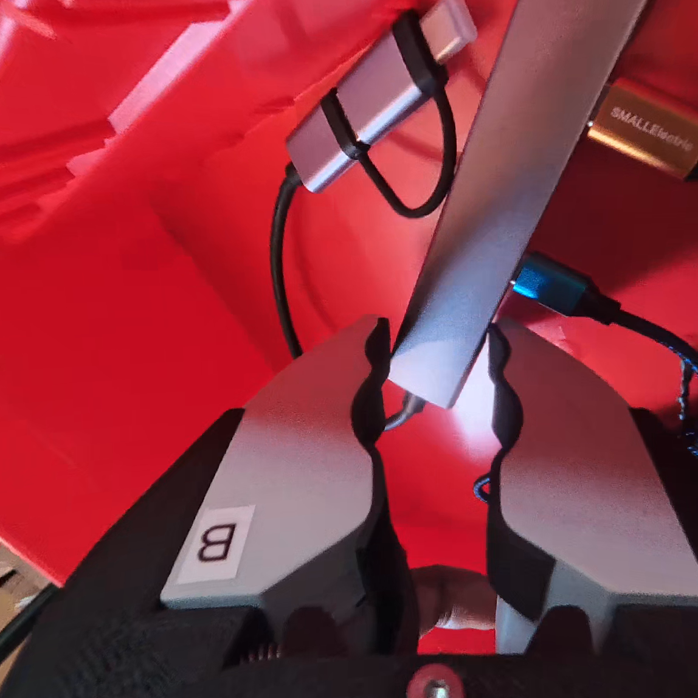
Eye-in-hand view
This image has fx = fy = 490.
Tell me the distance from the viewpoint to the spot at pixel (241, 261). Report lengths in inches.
7.6 inches or so.
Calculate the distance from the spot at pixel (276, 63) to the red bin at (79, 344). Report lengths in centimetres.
Best guess: 11.8 centimetres.
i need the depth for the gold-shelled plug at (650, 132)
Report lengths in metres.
Somewhere near 0.083 metres.
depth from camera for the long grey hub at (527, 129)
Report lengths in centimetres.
9.4 centimetres or so.
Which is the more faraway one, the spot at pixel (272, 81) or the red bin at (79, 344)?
The red bin at (79, 344), it's more distant.
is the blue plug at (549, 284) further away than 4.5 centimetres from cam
yep
